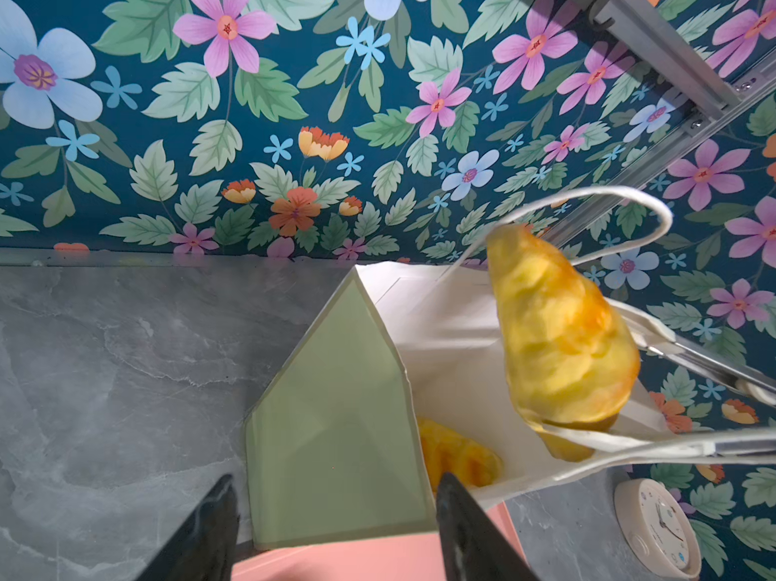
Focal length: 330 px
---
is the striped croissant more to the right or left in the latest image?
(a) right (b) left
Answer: (a)
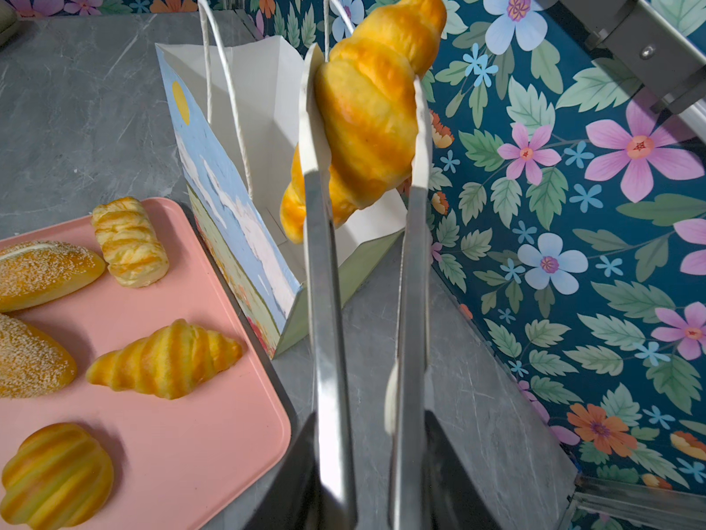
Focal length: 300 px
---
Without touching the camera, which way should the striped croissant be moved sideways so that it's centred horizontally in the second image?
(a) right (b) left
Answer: (a)
